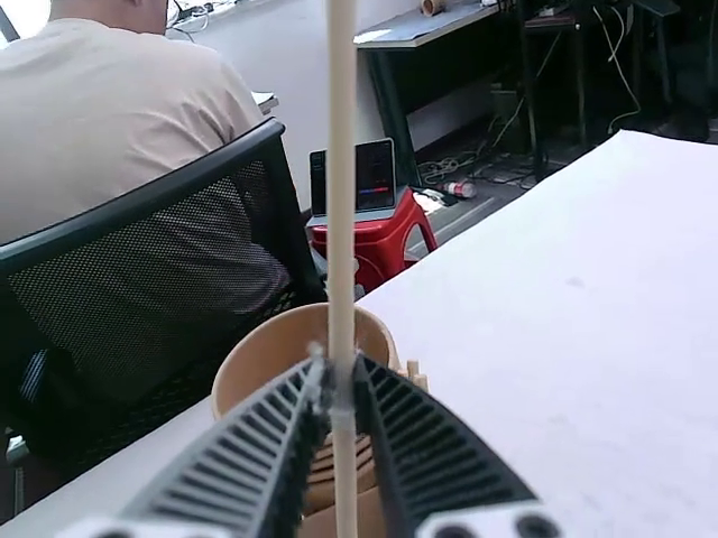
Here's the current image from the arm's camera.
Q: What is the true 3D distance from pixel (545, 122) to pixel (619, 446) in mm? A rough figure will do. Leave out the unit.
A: 2270
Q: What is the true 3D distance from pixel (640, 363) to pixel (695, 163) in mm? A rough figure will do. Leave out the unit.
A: 325
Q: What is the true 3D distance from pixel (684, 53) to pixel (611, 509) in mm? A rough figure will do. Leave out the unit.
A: 1792
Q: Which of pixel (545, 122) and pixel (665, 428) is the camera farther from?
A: pixel (545, 122)
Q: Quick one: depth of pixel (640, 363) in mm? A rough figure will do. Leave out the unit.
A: 380
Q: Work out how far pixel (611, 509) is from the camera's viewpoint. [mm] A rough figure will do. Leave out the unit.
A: 302
